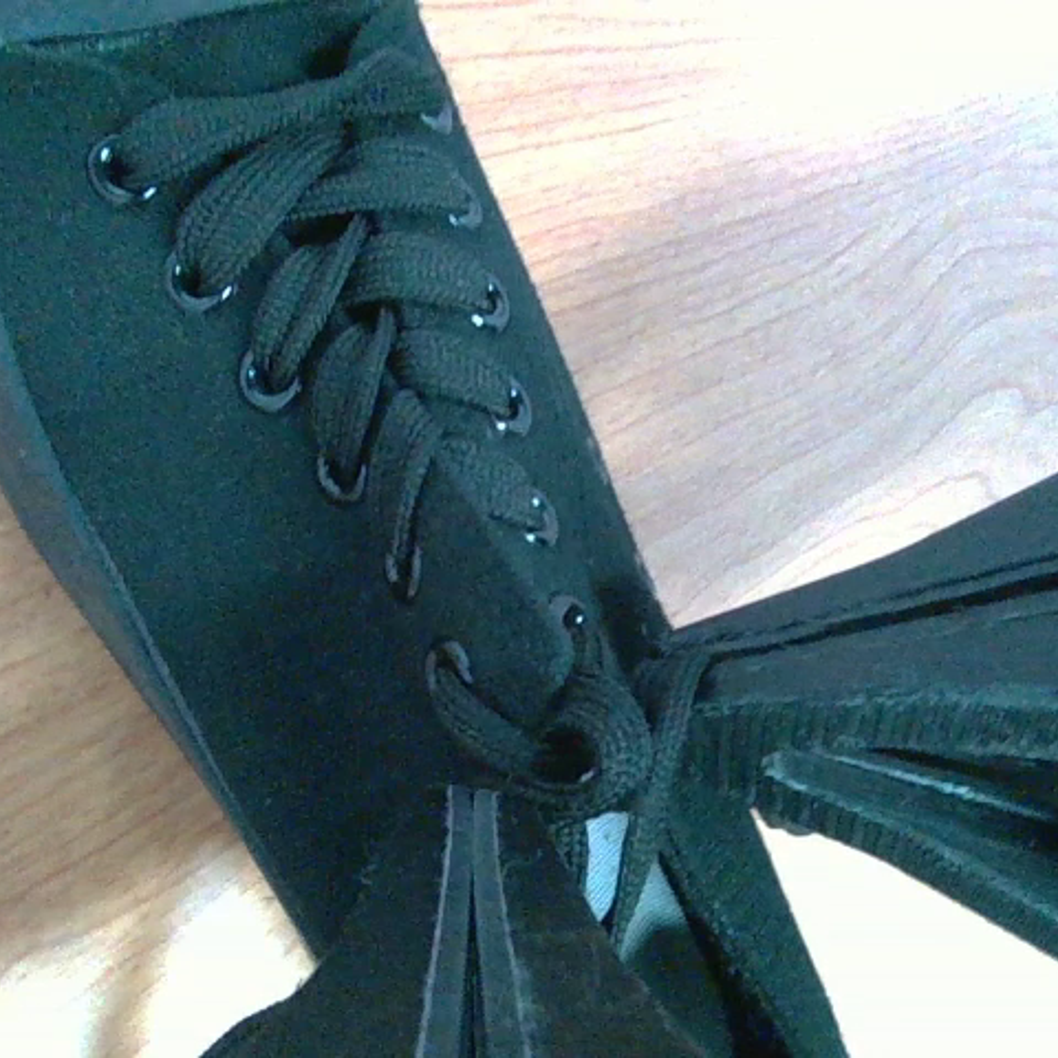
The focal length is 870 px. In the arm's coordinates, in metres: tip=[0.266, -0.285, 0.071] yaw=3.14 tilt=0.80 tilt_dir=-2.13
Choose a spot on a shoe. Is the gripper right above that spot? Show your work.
Shoe: at (239, 329)
Where the gripper would land: (304, 803)
Gap right in the image ≈ -0.024 m
Gap up in the image ≈ 0.065 m
Image right, in the arm's axes = (cos(yaw), sin(yaw)) = (cos(3.14), sin(3.14)) = (-1.000, 0.002)
Image up, in the arm's axes = (-sin(yaw), cos(yaw)) = (-0.002, -1.000)
Move = gap right · image right + gap up · image up = -0.024 · (-1.000, 0.002) + 0.065 · (-0.002, -1.000) = (0.024, -0.065) m
Target = tip + move = (0.266, -0.285) + (0.024, -0.065) = (0.290, -0.350) m
Distance to move = √(0.024² + (-0.065)²) = 0.069 m
Lined up (within 0.02 m)? 0.069 ≥ 0.02, so no
